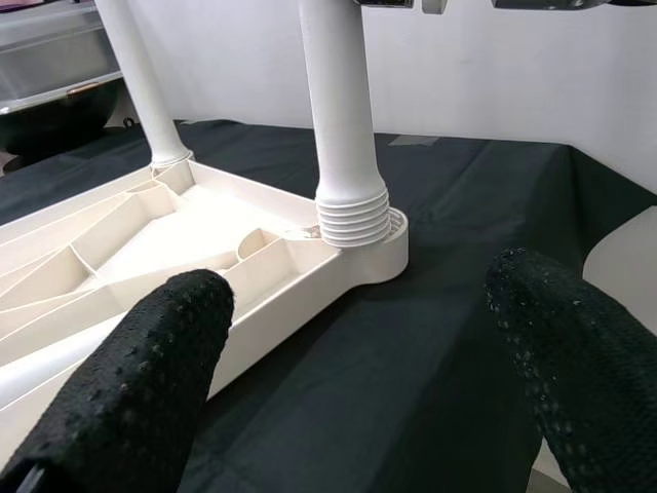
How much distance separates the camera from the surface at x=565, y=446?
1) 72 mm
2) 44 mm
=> 1) 72 mm
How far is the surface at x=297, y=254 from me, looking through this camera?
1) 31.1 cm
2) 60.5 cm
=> 1) 31.1 cm
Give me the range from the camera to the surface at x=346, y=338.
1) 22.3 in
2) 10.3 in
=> 2) 10.3 in
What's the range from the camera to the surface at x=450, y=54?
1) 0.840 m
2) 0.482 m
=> 2) 0.482 m
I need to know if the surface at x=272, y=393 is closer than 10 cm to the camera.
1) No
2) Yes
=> 1) No
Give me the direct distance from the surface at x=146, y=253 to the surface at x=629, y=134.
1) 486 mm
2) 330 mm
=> 1) 486 mm
